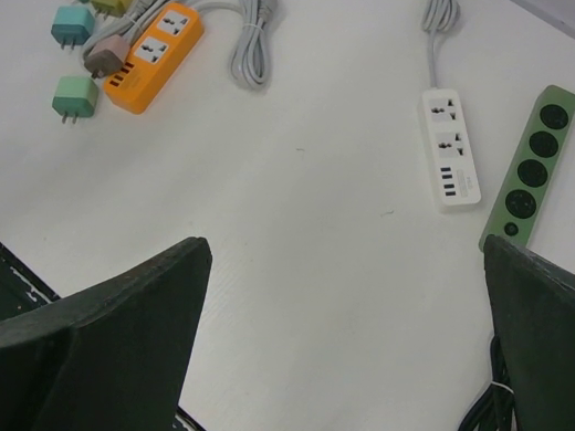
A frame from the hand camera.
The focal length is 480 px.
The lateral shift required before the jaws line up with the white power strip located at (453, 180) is 5.0 inches right.
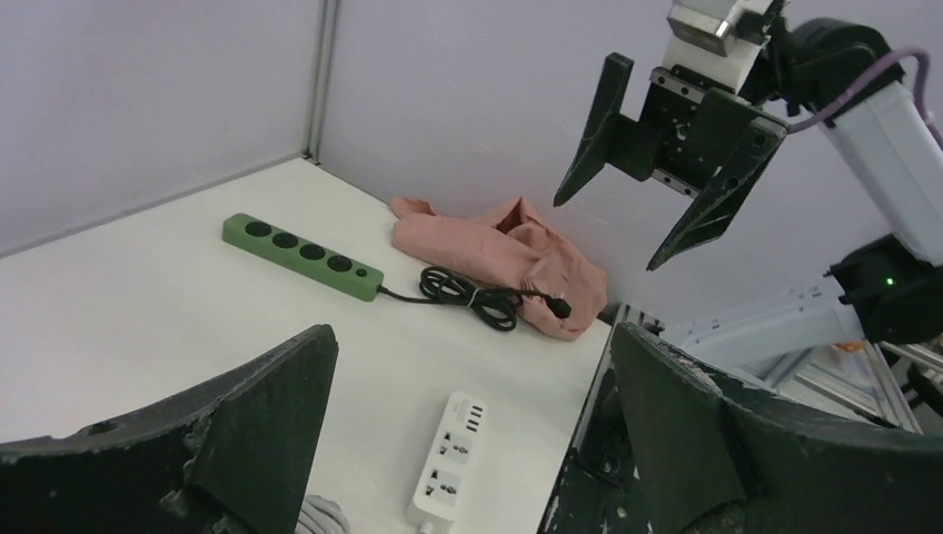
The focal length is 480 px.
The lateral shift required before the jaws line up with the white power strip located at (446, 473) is 1.2 inches left.
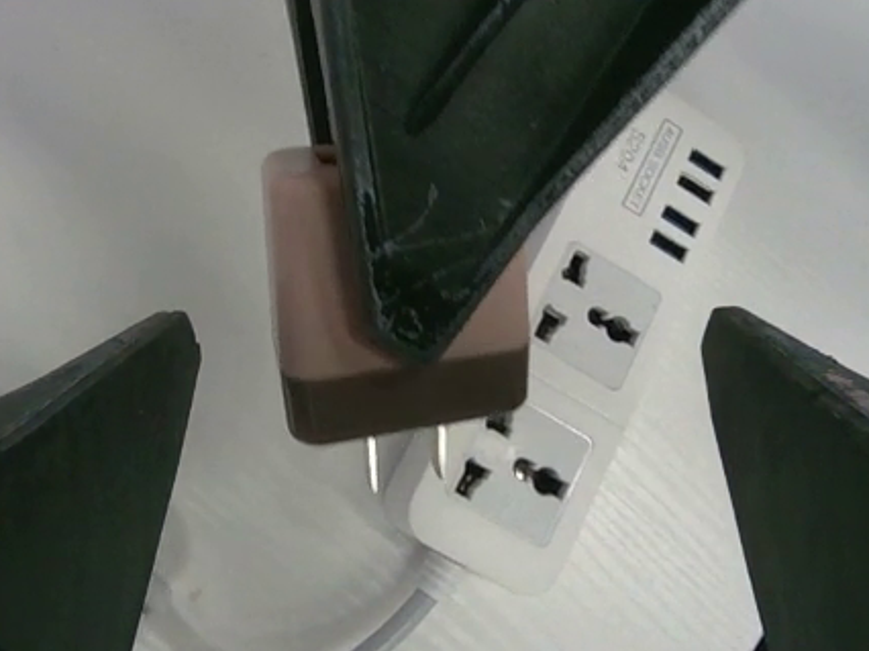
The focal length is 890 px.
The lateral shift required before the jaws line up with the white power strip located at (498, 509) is 0.5 inches right.
